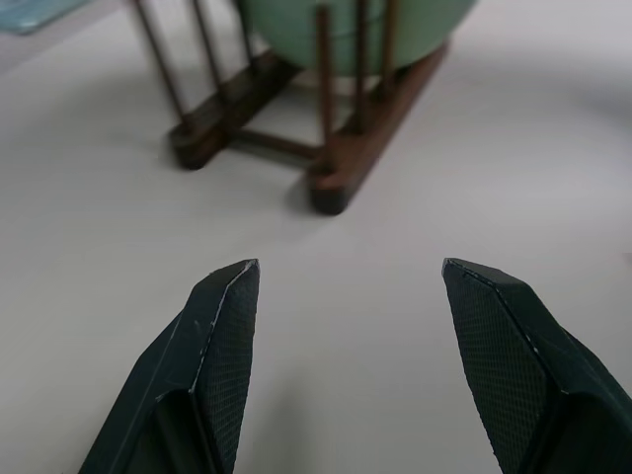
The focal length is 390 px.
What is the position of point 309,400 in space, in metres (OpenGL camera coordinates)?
(-0.002, -0.054, -0.131)

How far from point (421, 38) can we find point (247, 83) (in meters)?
0.12

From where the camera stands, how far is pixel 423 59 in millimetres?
280

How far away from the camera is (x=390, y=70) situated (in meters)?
0.23

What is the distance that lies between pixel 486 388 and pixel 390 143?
7.57 inches

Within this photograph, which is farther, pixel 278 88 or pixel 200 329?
pixel 278 88

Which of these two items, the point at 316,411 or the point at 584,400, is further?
the point at 316,411

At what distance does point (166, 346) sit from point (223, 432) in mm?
19

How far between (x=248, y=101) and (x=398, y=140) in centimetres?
10.6

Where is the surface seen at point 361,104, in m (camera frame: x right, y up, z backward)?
(0.024, 0.073, -0.212)

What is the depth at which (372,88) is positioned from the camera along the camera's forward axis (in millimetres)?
255

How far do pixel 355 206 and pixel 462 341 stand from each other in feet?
0.42

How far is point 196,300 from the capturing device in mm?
75

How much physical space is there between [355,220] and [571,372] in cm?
15.1

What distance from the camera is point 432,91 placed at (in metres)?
0.28

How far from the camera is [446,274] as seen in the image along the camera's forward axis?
105 millimetres

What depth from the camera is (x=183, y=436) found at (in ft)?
0.20

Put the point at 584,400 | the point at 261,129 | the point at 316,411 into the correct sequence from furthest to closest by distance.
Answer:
the point at 261,129 > the point at 316,411 > the point at 584,400

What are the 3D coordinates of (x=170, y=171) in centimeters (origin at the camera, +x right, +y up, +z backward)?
(-9.3, 4.3, -24.8)

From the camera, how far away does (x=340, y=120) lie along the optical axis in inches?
10.25

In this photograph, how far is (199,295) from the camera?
0.08 meters

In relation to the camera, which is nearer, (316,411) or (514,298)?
(514,298)

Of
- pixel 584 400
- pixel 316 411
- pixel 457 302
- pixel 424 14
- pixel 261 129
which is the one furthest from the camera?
pixel 261 129
